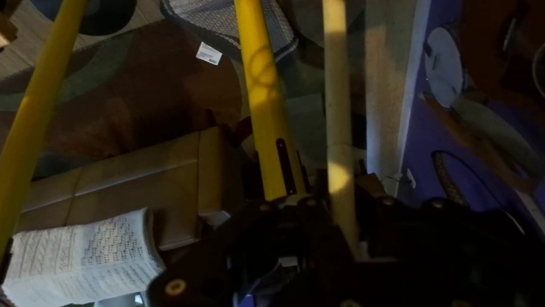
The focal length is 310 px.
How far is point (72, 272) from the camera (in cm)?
119.1
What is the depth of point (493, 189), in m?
1.148
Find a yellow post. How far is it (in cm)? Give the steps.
Pixel: (265, 97)
Edge pixels: (248, 101), (282, 94)
Span in the image = sqrt((282 - 248)^2 + (101 - 94)^2) = 35 px
Actual span ≈ 5.8 cm
Depth = focal length * actual span / span in the image = 310 * 5.8 / 35 = 51.4 cm
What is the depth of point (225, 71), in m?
1.494
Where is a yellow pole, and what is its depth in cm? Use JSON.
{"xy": [23, 144], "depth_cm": 70.1}
